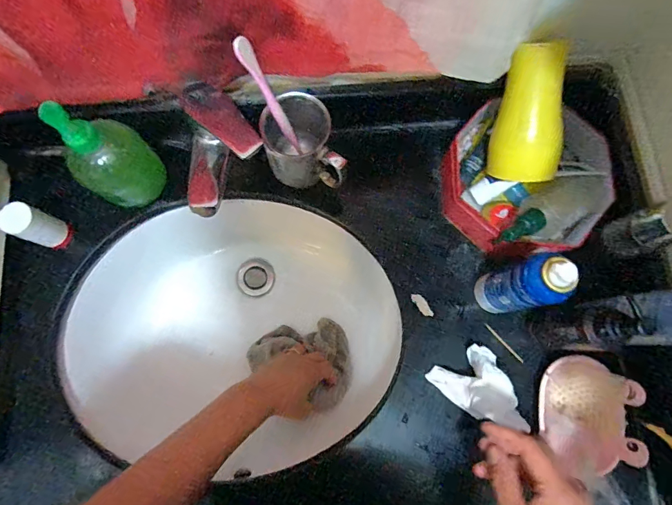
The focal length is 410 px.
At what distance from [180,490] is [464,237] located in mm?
422

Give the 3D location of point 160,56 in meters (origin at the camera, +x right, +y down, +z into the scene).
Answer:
(-0.161, -0.180, 0.374)

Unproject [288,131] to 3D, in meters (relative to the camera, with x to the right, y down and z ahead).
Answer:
(-0.055, -0.140, 0.470)

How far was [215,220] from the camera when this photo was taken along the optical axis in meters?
0.63

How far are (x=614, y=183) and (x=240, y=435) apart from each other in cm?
51.0

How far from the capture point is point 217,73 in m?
0.40

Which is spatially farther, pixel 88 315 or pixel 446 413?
pixel 88 315

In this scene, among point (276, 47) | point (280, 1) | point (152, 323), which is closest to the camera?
point (280, 1)

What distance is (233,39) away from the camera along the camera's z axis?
37.7 cm

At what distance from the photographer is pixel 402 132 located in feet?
1.80

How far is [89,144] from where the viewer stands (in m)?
0.41

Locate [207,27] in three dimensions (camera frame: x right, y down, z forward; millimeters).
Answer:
(-113, -197, 357)

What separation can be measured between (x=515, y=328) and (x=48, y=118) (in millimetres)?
542

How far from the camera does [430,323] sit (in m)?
0.51

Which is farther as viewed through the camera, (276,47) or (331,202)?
(331,202)

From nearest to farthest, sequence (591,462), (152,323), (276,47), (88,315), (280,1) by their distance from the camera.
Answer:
(280,1), (276,47), (591,462), (88,315), (152,323)

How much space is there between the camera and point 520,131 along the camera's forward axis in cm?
44.9

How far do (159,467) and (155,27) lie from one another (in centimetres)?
39.7

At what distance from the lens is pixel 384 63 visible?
1.306ft

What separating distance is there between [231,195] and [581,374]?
0.47 metres

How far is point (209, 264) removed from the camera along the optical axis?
64.3cm

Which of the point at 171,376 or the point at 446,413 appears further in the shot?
the point at 171,376

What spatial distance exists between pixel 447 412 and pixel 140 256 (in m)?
0.46
